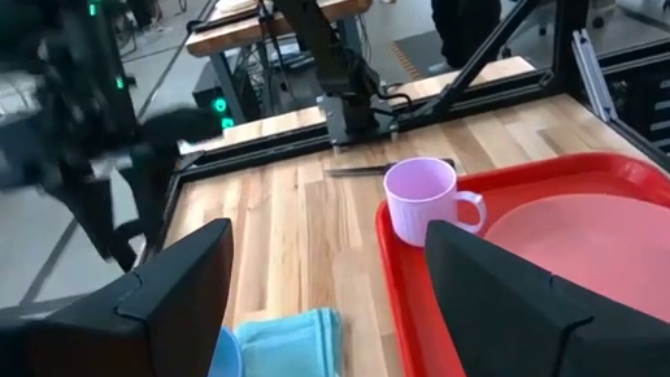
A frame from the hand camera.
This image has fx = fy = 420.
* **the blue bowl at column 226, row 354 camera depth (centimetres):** 45.2
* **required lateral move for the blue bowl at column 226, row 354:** left
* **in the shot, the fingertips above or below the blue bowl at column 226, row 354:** above
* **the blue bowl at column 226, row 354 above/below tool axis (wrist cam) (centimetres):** down by 28.7
